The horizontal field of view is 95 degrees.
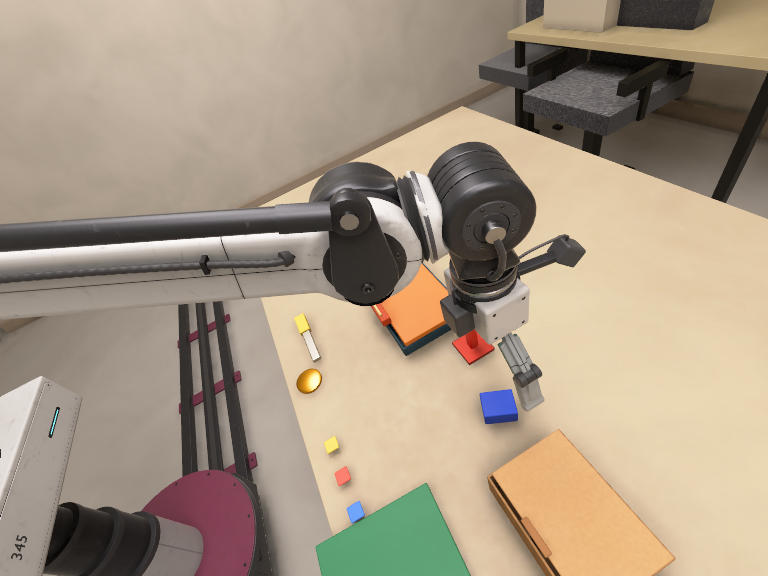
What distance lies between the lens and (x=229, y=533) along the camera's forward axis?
1.010 meters

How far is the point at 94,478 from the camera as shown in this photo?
1.564 meters

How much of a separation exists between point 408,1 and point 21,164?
2725 mm

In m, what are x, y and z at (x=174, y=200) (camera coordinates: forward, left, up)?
(2.624, 1.549, 0.647)

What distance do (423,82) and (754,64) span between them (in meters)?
2.216

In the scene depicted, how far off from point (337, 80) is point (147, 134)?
135.1 centimetres

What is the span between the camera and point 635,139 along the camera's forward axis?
2.157 metres

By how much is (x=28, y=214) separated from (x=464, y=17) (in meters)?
3.378

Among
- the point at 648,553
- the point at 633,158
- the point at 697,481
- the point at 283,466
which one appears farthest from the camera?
the point at 633,158

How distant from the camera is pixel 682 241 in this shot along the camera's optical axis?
2.257 ft

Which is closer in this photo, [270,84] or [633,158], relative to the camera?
[633,158]

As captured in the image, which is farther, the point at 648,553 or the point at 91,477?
the point at 91,477

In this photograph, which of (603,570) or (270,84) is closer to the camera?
(603,570)

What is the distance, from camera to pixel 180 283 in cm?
27.1

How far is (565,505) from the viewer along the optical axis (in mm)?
410

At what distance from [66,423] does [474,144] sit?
91.8 cm

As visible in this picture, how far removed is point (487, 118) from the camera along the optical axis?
124.9 cm

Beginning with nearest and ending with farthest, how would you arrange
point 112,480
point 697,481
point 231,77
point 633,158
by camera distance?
point 697,481, point 112,480, point 633,158, point 231,77

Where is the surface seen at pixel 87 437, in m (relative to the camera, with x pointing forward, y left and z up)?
(1.732, 1.447, -0.729)

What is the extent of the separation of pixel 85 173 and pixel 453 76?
2811 mm

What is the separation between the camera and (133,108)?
2223 mm

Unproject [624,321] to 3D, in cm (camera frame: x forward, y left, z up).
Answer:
(61.0, -41.3, -5.8)

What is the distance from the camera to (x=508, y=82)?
2.044 meters
